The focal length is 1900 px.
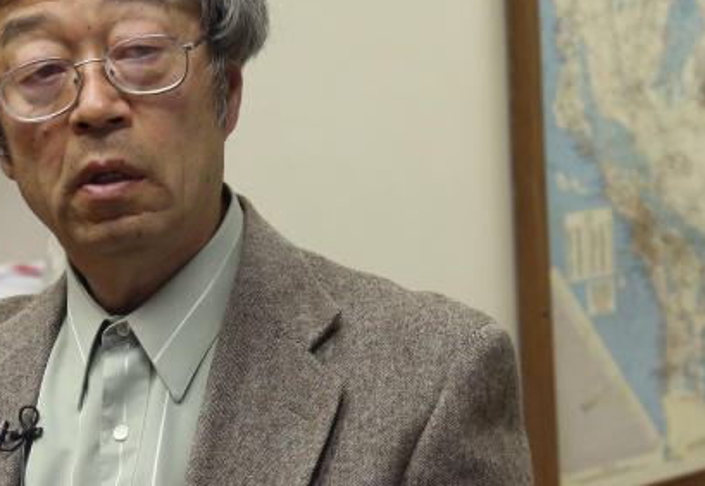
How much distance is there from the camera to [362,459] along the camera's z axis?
70.9 inches

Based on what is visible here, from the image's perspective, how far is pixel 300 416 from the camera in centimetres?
185

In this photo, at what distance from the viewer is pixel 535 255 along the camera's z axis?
126 inches

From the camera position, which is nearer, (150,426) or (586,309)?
(150,426)

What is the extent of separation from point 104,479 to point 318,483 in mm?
244

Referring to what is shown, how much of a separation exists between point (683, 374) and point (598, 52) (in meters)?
0.63

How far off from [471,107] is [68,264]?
4.07 feet

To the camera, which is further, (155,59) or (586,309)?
(586,309)

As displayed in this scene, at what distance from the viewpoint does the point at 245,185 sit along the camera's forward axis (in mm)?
2879

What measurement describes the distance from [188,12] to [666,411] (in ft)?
5.57

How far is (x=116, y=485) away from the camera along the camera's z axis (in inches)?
75.6

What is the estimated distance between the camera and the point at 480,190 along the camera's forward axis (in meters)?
3.20

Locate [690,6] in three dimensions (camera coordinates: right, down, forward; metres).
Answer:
(0.61, -0.43, 3.46)

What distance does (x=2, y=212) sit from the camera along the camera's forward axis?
3.50m

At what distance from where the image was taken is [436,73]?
315 cm

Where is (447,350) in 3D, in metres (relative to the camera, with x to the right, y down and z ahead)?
(0.09, 0.11, 1.86)

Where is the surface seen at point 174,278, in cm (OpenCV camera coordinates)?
(-18, 4, 199)

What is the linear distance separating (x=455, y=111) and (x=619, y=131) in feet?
1.12

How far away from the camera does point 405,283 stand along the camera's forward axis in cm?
307

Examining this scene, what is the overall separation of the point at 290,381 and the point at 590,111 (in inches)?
60.5

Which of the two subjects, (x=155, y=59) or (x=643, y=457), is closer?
(x=155, y=59)
